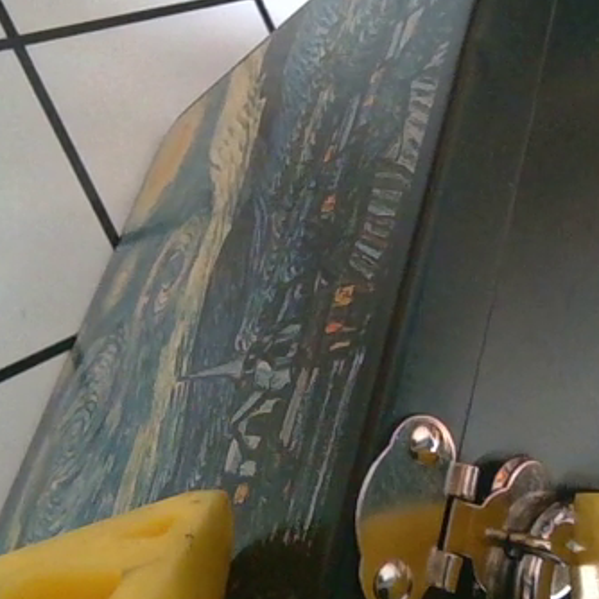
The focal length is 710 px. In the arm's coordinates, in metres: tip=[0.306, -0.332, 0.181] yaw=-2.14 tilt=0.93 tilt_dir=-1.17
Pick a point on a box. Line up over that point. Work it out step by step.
Box: at (321, 232)
Spot straight below the gripper: (400, 529)
Error right in the image ≈ -0.002 m
Error up in the image ≈ 0.046 m
Image right, in the arm's axes = (cos(yaw), sin(yaw)) = (cos(-2.14), sin(-2.14)) = (-0.539, -0.842)
Image up, in the arm's axes = (-sin(yaw), cos(yaw)) = (0.842, -0.539)
Move = error right × image right + error up × image up = -0.002 × (-0.539, -0.842) + 0.046 × (0.842, -0.539) = (0.040, -0.023) m
Target = tip + move = (0.306, -0.332) + (0.040, -0.023) = (0.346, -0.355) m
Length of the move = √(0.040² + (-0.023)²) = 0.046 m
Lined up to begin with (within 0.02 m)? 0.046 ≥ 0.02, so no
